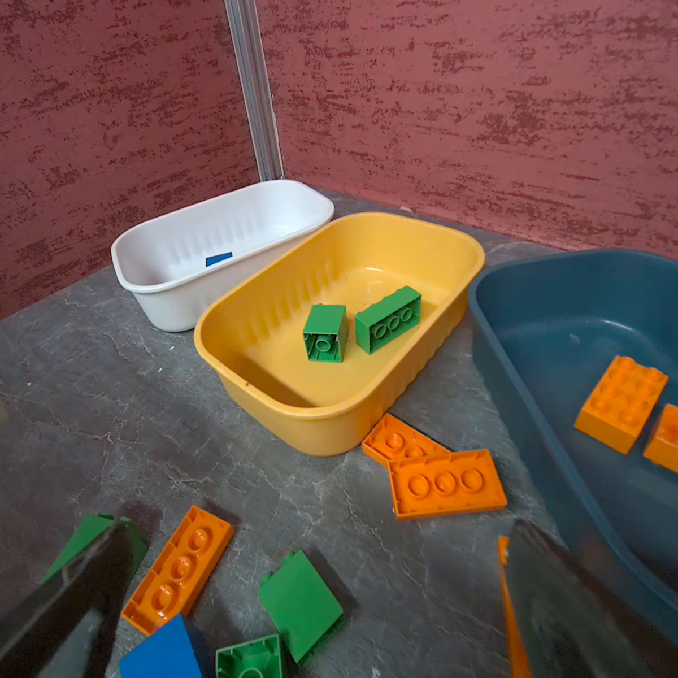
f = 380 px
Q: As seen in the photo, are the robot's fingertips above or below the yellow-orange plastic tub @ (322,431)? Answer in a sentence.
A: The robot's fingertips appear below the yellow-orange plastic tub @ (322,431) in the photo.
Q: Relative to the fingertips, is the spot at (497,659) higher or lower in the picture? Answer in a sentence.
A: In the picture, the spot at (497,659) appears lower than the fingertips.
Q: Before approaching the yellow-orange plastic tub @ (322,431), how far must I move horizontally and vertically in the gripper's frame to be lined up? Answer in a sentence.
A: Move the gripper 9 mm to the right and 77 mm down.
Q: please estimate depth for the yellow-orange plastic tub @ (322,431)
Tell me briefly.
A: Approximately 244 mm.
